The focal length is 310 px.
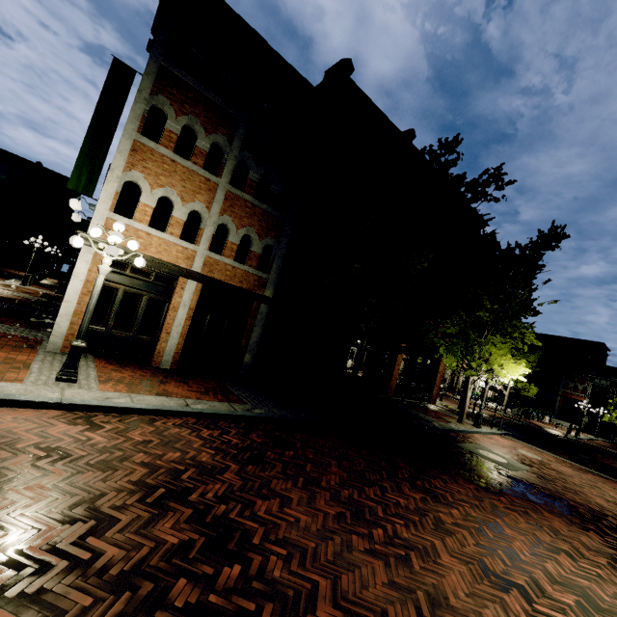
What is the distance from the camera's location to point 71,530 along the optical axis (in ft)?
10.4

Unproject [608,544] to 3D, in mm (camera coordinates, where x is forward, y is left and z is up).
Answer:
(6855, -6673, -5238)

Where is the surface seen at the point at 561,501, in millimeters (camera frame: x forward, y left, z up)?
(8891, -7293, -5571)

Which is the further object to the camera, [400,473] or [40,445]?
[400,473]

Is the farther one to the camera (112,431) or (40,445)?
(112,431)

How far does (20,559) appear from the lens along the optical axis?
8.98 ft

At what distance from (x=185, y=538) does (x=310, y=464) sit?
3363 mm

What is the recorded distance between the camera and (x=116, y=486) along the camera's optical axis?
4.05 metres

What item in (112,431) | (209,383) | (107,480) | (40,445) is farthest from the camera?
(209,383)

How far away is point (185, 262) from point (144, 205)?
82.0 inches

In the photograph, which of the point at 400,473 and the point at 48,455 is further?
the point at 400,473

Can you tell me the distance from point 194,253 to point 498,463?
43.4 ft

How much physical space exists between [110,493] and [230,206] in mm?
9508

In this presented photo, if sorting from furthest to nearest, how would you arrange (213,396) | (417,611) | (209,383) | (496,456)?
(496,456)
(209,383)
(213,396)
(417,611)

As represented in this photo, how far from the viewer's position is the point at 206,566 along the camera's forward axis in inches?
127

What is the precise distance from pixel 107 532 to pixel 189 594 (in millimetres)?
1147

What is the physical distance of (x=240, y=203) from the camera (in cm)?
1144

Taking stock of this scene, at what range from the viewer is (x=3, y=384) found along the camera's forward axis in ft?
18.7

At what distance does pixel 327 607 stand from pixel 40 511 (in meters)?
3.20

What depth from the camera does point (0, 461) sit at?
3.89 m

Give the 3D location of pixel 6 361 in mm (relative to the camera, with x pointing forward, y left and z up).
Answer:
(6934, 6793, -1181)

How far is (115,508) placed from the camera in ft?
12.0

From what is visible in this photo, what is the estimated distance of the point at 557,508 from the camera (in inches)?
324
